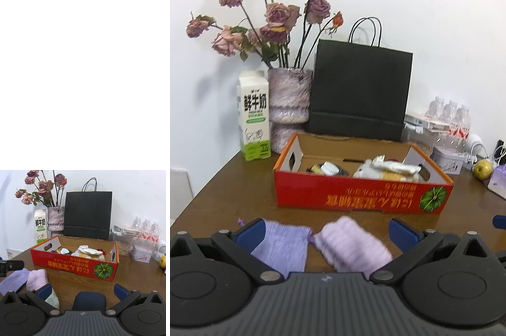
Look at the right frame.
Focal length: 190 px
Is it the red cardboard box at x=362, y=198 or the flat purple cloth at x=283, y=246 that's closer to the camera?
flat purple cloth
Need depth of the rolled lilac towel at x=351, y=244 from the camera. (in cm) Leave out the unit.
20.6
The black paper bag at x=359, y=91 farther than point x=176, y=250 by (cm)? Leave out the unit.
40.2
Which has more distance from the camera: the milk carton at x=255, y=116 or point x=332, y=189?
milk carton at x=255, y=116
